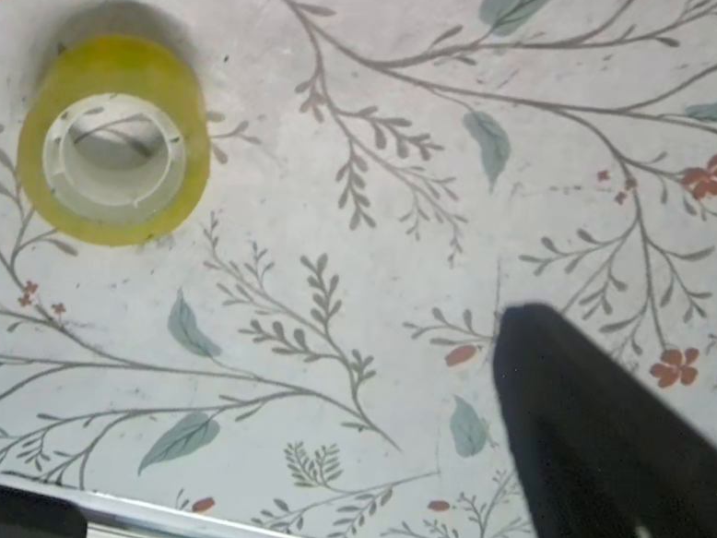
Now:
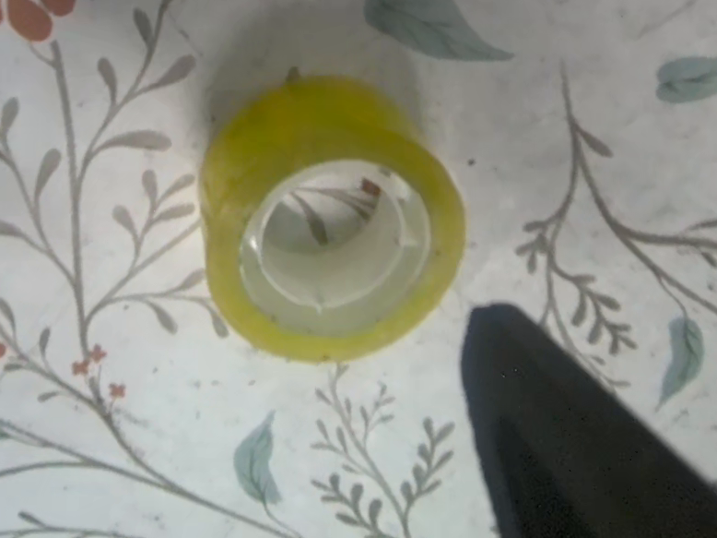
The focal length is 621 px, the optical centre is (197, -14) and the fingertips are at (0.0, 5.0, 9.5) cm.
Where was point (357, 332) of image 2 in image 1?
[166, 211]
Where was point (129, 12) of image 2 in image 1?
out of view
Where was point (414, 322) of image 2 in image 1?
[202, 189]
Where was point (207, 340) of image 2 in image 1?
[103, 252]
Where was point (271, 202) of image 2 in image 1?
[56, 145]
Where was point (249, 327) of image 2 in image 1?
[87, 233]
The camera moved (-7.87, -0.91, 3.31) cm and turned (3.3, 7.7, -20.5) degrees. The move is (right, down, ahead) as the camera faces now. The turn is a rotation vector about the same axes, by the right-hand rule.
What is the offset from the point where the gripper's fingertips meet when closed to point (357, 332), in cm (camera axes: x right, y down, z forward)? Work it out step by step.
Match in image 1: (166, 211)
Lens distortion: small
Without the rotation = (166, 211) rotated by (-3.3, -7.7, 20.5) degrees = (-6, 216)
Disparity in x = -6 − 357 = -363 px
Pixels from centre = -6 − 197 = -203 px
Depth = (focal length × move right − pixels from centre × move ahead) / disparity = (621 × (-7.87) − (-203) × 3.31) / (-363) = (-4887.27 − (-671.93)) / (-363) = -4215.34 / (-363) = 11.6 cm
Right of the camera ≈ 3.0 cm
Down from the camera ≈ 6.1 cm
Offset = (right, down, depth) − fingertips = (3.0, 6.1, 11.6) − (0.0, 5.0, 9.5) = (3.0, 1.1, 2.1) cm
Between the fingers? no
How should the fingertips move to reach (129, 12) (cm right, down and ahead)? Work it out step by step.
Match in image 1: out of view, so can't triangulate
Estimated depth ≈ 11.4 cm
Right of the camera = (x − centre x) × depth / focal length = (129 − 197) × 11.4 / 621 = -1.2 cm
Down from the camera = (y − centre y) × depth / focal length = (12 − (-14)) × 11.4 / 621 = 0.5 cm
Offset = (right, down, depth) − fingertips = (-1.2, 0.5, 11.4) − (0.0, 5.0, 9.5) = (-1.2, -4.5, 1.9) cm
Between the fingers? no
